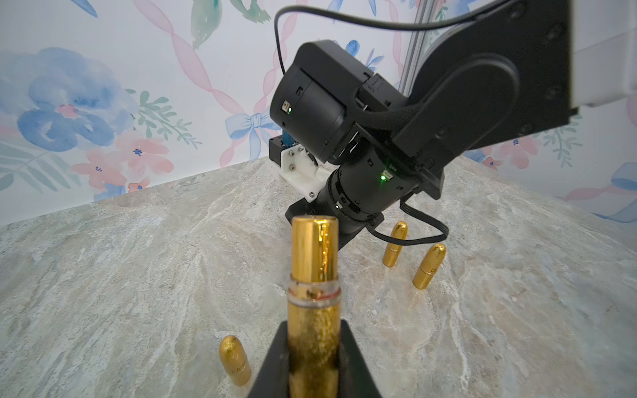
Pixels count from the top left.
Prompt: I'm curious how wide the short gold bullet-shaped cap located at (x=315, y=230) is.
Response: 15 millimeters

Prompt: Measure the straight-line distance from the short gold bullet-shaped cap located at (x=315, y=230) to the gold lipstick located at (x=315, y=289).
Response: 17 millimeters

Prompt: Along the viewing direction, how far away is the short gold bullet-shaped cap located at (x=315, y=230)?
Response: 69 millimeters

